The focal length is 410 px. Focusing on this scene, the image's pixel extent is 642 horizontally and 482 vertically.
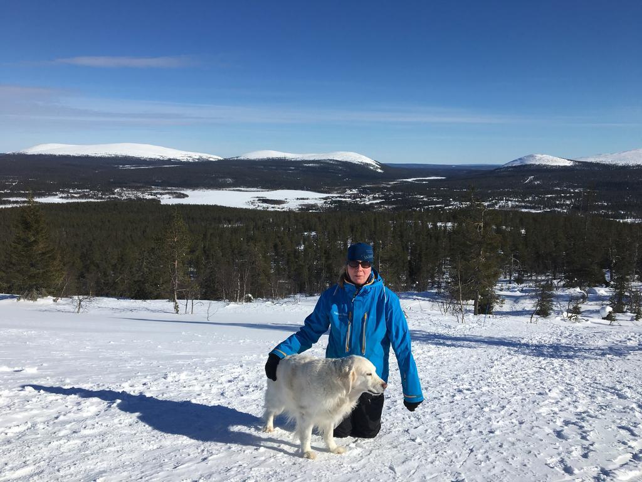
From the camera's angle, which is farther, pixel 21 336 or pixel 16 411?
pixel 21 336

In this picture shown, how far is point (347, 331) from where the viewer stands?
156 inches

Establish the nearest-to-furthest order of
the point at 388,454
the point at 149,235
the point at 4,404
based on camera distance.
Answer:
the point at 388,454
the point at 4,404
the point at 149,235

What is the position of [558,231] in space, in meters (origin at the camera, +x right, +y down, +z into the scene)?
(38.64, -1.58, 66.88)

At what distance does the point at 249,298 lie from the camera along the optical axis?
117 feet

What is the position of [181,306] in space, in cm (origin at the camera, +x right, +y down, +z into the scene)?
(-871, 409, 2570)

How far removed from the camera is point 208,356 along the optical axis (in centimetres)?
855

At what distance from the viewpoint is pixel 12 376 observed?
598 cm

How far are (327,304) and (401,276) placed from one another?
2313 inches

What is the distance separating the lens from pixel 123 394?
5324mm

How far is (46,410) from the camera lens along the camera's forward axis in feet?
14.9

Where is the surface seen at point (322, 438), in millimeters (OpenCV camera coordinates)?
(16, 1955, 4082)

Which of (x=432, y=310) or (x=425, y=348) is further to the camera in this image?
(x=432, y=310)

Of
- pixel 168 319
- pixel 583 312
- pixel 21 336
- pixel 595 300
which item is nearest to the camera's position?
pixel 21 336

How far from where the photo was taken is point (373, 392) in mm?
3600

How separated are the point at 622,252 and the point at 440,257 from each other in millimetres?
23394

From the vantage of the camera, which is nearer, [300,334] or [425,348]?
[300,334]

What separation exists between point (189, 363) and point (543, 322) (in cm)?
1695

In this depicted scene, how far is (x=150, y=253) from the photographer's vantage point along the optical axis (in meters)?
50.0

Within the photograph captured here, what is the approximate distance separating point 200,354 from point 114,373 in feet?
8.13

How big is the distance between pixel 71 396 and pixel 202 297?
52.0 metres

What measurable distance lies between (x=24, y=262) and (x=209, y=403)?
1152 inches

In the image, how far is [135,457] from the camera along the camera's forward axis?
143 inches
